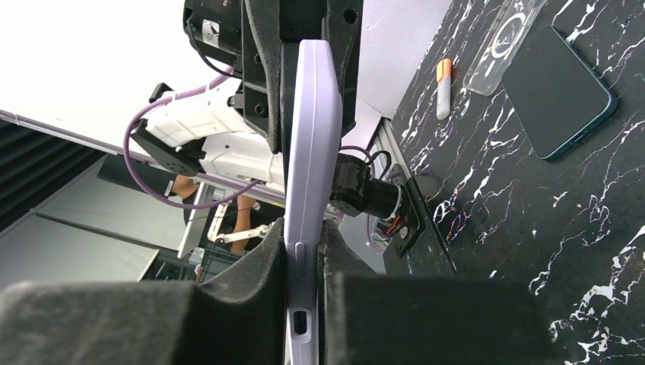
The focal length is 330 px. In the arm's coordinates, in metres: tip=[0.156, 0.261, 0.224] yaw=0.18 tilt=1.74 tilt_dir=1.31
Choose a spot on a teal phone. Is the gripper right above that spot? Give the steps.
Teal phone: pixel (559, 91)
Going straight down, the gripper lands: right of the picture
Offset right in the picture: about 0.119 m (measured parallel to the ground, though from here the point appears left of the landing spot)
Offset up in the picture: about 0.173 m
Picture right, in the arm's axes = (cos(yaw), sin(yaw)) = (cos(0.18), sin(0.18)) = (0.984, 0.179)
Picture up, in the arm's axes = (-sin(yaw), cos(yaw)) = (-0.179, 0.984)
Move = offset right * picture right + offset up * picture up = 0.119 * (0.984, 0.179) + 0.173 * (-0.179, 0.984) = (0.086, 0.192) m
Goal = tip + move = (0.156, 0.261) + (0.086, 0.192) = (0.242, 0.453) m
Length of the move = sqrt(0.086^2 + 0.192^2) = 0.210 m
Lined up (within 0.02 m)? 0.210 >= 0.02, so no
